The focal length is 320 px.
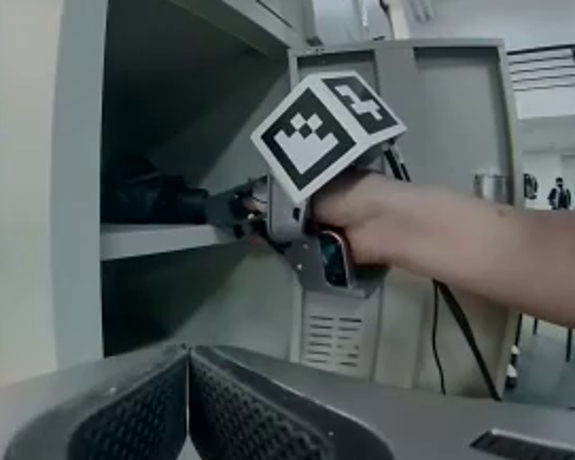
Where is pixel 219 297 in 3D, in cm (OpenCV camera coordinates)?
(-9.6, 10.1, 46.0)

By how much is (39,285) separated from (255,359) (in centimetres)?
13.5

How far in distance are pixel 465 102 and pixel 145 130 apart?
489mm

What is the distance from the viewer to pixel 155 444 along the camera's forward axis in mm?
84

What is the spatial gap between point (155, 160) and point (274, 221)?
1.186ft

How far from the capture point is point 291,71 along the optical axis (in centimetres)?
35.7

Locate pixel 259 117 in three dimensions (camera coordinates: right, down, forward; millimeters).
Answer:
(-32, -148, 409)

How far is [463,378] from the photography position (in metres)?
0.37

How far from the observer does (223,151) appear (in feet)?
1.45

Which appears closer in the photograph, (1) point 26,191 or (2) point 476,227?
(1) point 26,191

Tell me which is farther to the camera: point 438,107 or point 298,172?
point 438,107

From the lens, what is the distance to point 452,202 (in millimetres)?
232

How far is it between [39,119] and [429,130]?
1.252 ft

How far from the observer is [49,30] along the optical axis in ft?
0.42

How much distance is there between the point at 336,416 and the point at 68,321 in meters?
0.14

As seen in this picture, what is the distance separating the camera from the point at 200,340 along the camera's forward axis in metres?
0.48

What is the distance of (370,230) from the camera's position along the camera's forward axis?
250 mm

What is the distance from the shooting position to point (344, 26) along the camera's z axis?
20.39 inches

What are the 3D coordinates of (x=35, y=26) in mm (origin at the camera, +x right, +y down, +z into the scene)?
(-160, -139, 143)

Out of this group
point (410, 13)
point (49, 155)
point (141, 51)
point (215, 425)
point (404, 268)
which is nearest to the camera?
point (215, 425)

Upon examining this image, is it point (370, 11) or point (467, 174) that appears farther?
point (370, 11)

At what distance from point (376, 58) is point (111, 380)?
39.2 cm

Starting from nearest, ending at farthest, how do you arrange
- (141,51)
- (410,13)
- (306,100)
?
(306,100) → (141,51) → (410,13)
